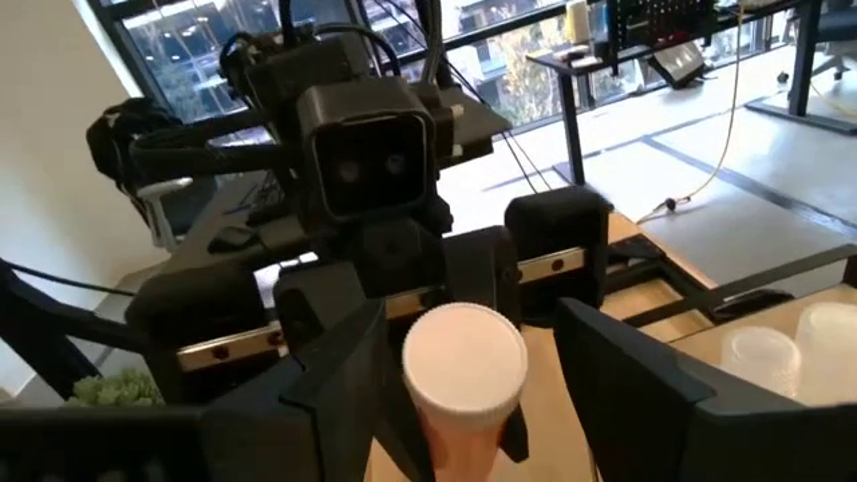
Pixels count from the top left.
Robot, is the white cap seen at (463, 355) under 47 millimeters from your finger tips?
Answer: Yes
